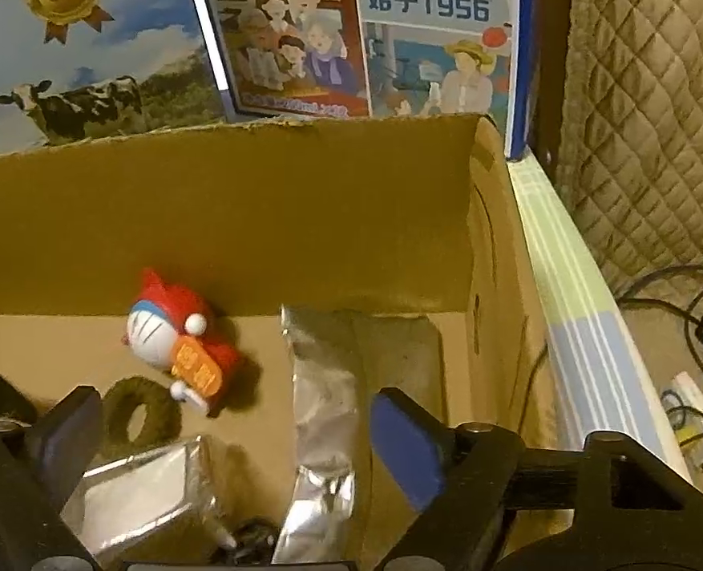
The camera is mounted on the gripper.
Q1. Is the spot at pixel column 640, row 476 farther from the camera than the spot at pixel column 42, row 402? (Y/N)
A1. N

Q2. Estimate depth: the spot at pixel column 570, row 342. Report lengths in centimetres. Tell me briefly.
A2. Looks like 30.7 cm.

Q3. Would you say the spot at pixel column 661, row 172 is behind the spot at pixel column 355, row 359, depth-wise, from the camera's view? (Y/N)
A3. Y

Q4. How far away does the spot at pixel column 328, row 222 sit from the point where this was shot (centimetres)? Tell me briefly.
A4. Roughly 26.9 cm.

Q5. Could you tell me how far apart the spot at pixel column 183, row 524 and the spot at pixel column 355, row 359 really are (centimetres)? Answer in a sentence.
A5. They're about 10.1 cm apart.

